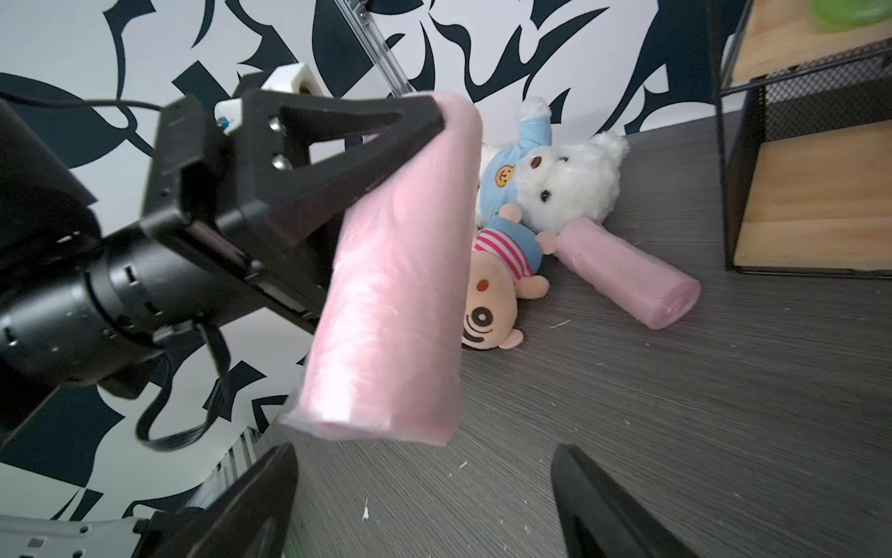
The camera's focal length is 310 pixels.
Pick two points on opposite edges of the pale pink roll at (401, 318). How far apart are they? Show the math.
Physical size ≈ 13.1 cm
Opposite edges: (363, 437), (472, 104)
Size in pixels = √((472 - 363)² + (437 - 104)²) = 350 px
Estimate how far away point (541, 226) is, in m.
0.390
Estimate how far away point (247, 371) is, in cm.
62.5
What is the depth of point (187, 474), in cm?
59.0
